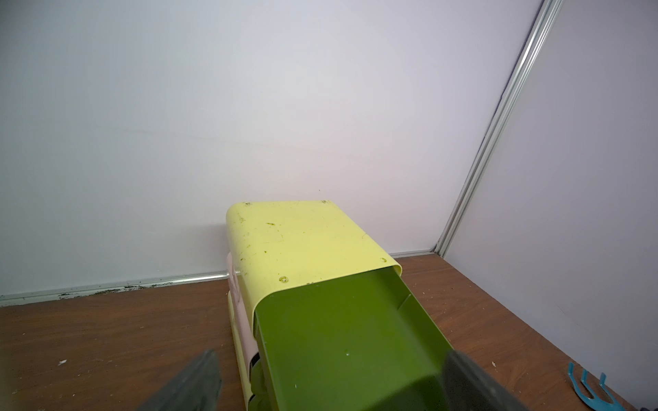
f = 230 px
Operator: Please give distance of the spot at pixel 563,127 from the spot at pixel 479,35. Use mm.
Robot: 292 mm
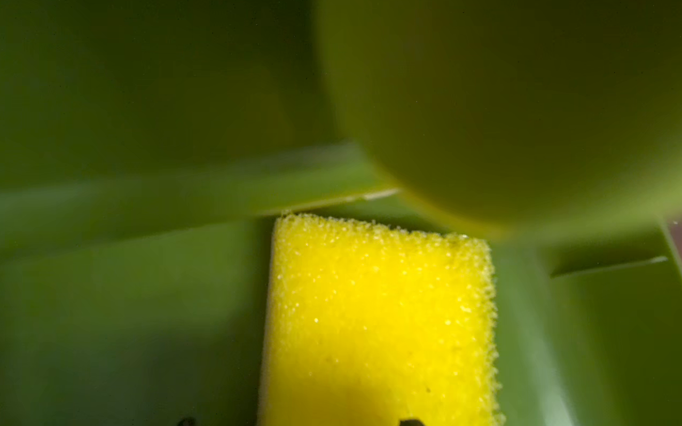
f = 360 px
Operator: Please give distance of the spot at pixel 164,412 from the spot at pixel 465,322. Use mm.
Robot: 89 mm
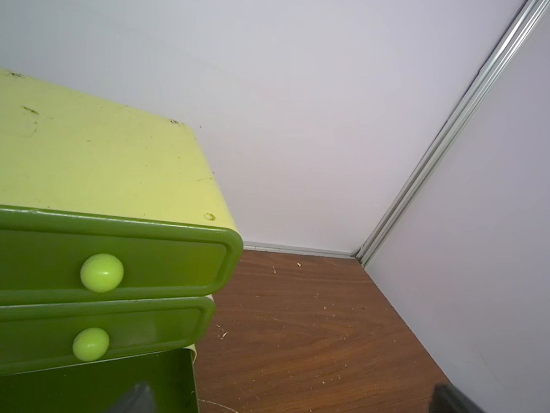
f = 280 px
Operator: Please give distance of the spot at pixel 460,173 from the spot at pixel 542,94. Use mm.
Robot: 185 mm
